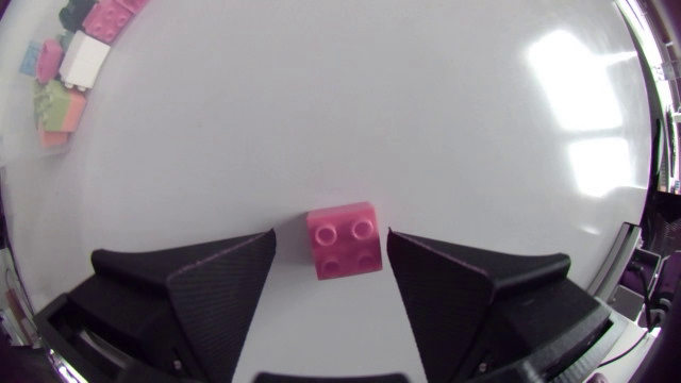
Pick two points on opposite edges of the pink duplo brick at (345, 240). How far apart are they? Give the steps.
True size ≈ 3.0 cm
Endpoints: (311, 246), (378, 235)
Size in the image = √((378 − 311)² + (246 − 235)²) = 68 px
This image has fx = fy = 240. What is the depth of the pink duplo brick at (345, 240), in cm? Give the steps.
Distance = focal length × true size / size in the image = 240 × 3.0 / 68 = 10.6 cm
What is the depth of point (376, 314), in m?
0.13
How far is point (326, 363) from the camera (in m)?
0.13
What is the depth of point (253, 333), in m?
0.13
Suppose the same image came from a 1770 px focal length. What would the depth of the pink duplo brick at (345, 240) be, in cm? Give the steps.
Distance = focal length × true size / size in the image = 1770 × 3.0 / 68 = 78.1 cm
